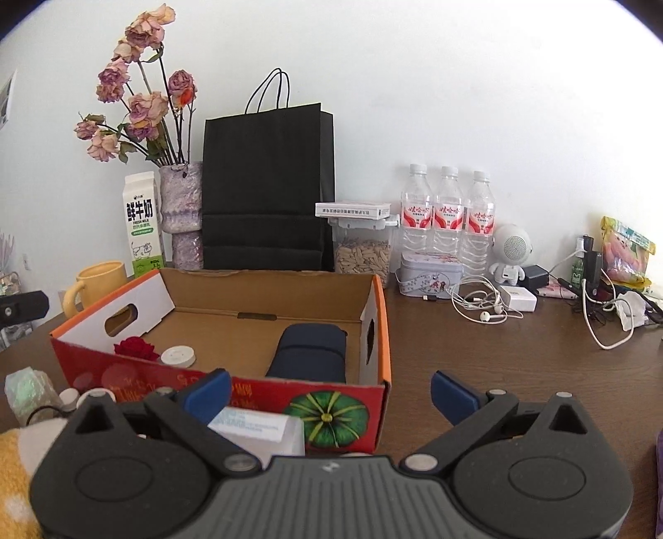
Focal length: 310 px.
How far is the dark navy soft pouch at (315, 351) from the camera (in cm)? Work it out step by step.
Physical size ~ 6.9 cm
Edge pixels: (276, 349), (345, 354)
Apparent size = sqrt((345 - 276)**2 + (354 - 349)**2) = 69 px
Distance = focal length * physical size / apparent size = 310 * 6.9 / 69 = 31.0 cm
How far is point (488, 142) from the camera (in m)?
0.504
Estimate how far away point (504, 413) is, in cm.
7.3
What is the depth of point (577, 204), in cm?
49.6
